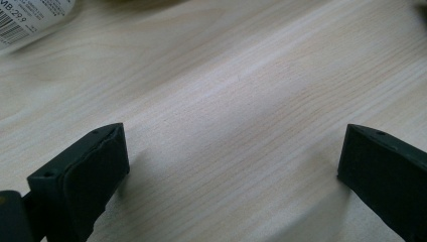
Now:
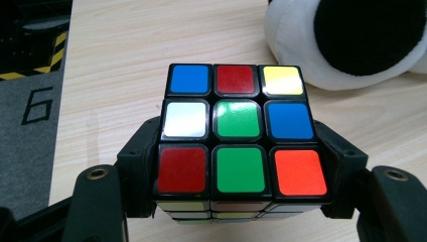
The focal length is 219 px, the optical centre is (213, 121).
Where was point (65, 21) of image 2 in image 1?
out of view
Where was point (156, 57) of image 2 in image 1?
out of view
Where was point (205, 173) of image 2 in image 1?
moved
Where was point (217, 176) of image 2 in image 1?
moved
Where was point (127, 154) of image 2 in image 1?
on the gripper
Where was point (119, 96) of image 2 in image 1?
out of view
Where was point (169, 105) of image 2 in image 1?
moved
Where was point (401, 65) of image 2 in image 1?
out of view
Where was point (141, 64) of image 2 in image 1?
out of view
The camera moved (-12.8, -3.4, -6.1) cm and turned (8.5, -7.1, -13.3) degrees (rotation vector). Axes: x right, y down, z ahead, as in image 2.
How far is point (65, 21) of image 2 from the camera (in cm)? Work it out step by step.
Match in image 1: out of view, so can't triangulate
Depth by eye ≈ 134.6 cm
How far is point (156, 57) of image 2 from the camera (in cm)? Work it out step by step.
Match in image 1: out of view, so can't triangulate
Depth by eye ≈ 25.0 cm
